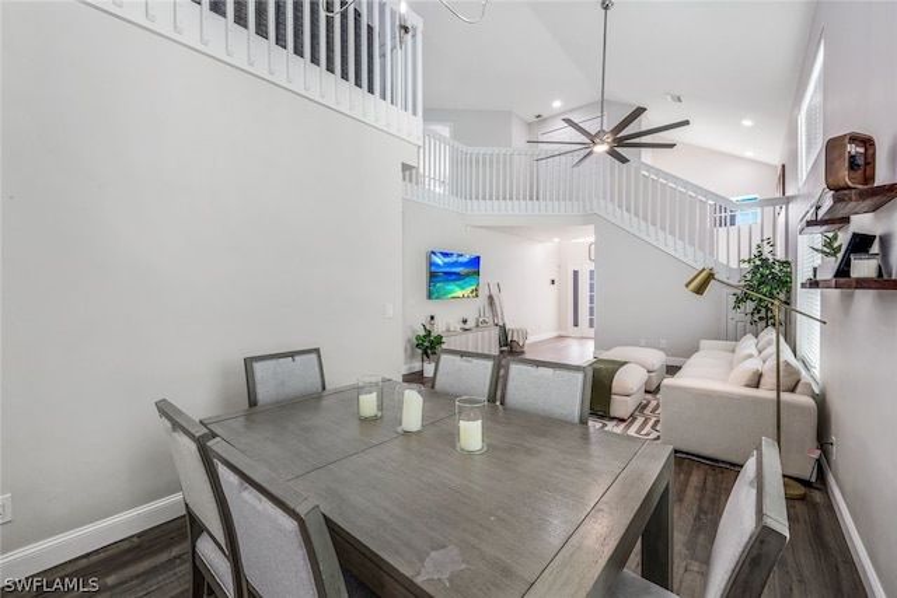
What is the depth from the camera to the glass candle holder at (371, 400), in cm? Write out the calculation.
Opposite edges: (370, 376), (370, 419)
Real span across the line of sight ~ 20.6 cm
Apparent span = 419 - 376 = 43 px
Focal length ~ 410 px
Depth = focal length * real span / apparent span = 410 * 20.6 / 43 = 196.4 cm
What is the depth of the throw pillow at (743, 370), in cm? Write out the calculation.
Opposite edges: (730, 372), (761, 372)
Real span across the line of sight ~ 23.8 cm
Apparent span = 761 - 730 = 31 px
Depth = focal length * real span / apparent span = 410 * 23.8 / 31 = 314.8 cm
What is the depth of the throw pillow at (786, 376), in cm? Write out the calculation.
Opposite edges: (761, 374), (801, 374)
Real span across the line of sight ~ 28.8 cm
Apparent span = 801 - 761 = 40 px
Depth = focal length * real span / apparent span = 410 * 28.8 / 40 = 295.2 cm
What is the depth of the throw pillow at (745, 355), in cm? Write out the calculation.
Opposite edges: (733, 354), (758, 354)
Real span across the line of sight ~ 25.4 cm
Apparent span = 758 - 733 = 25 px
Depth = focal length * real span / apparent span = 410 * 25.4 / 25 = 416.6 cm
